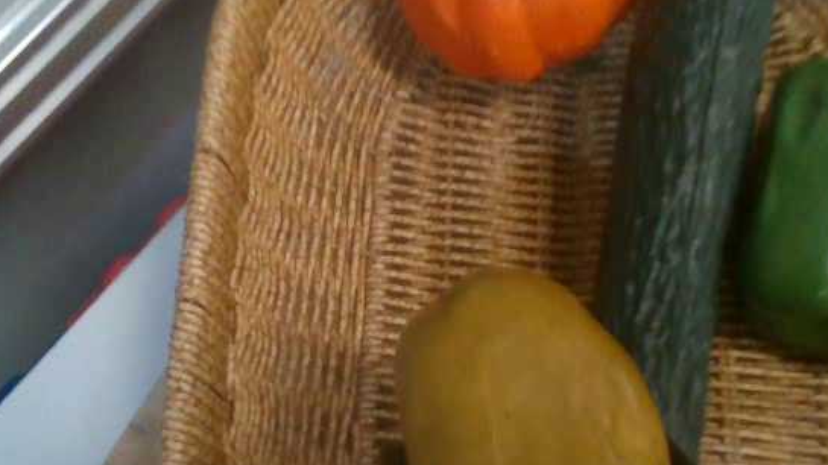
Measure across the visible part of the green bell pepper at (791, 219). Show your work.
Physical span ~ 8.4 cm
Edges: (791, 70), (791, 351)
Span in pixels = 351 - 70 = 281 px
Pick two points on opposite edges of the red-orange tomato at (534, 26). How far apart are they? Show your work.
Physical span ~ 6.4 cm
Edges: (410, 26), (609, 26)
Span in pixels = 609 - 410 = 199 px
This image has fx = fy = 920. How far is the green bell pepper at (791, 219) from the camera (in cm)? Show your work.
Distance = focal length * physical span / span in pixels = 920 * 8.4 / 281 = 27.5 cm
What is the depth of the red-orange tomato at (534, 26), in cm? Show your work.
Distance = focal length * physical span / span in pixels = 920 * 6.4 / 199 = 29.6 cm
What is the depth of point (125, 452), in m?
0.308
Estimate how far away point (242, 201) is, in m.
0.304
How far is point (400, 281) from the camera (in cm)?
30.8
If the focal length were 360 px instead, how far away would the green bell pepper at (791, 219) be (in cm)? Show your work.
Distance = focal length * physical span / span in pixels = 360 * 8.4 / 281 = 10.8 cm
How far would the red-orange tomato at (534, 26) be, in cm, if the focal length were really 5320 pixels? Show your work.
Distance = focal length * physical span / span in pixels = 5320 * 6.4 / 199 = 171.1 cm
